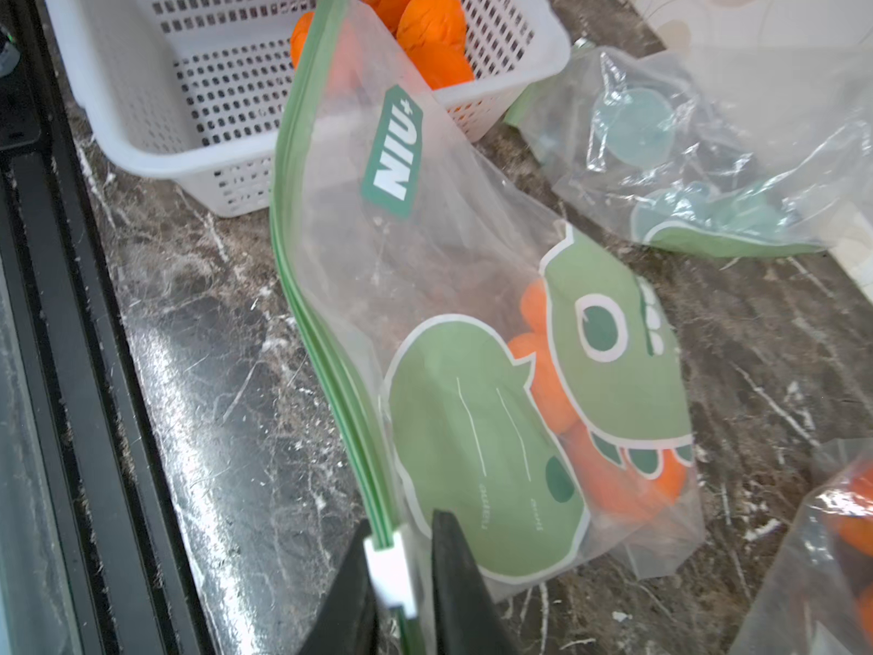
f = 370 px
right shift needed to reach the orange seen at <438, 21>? Yes.
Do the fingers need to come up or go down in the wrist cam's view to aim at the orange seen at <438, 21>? up
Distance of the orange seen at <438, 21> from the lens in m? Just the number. 0.334
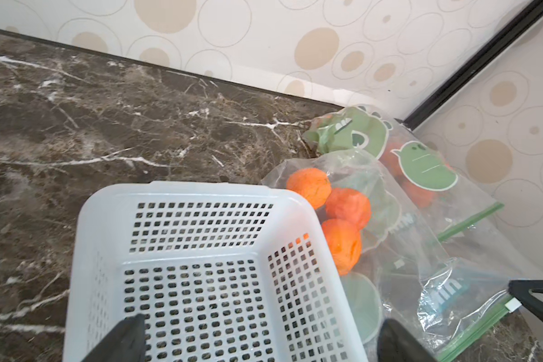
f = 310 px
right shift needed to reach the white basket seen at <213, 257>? No.
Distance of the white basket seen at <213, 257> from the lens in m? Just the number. 0.404
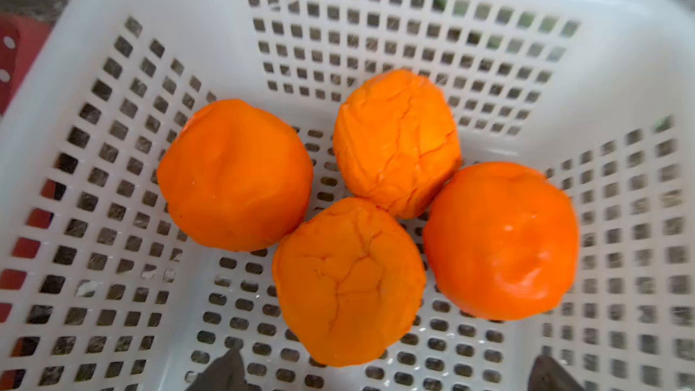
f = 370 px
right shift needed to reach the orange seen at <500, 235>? Yes.
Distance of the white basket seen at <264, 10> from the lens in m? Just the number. 0.187
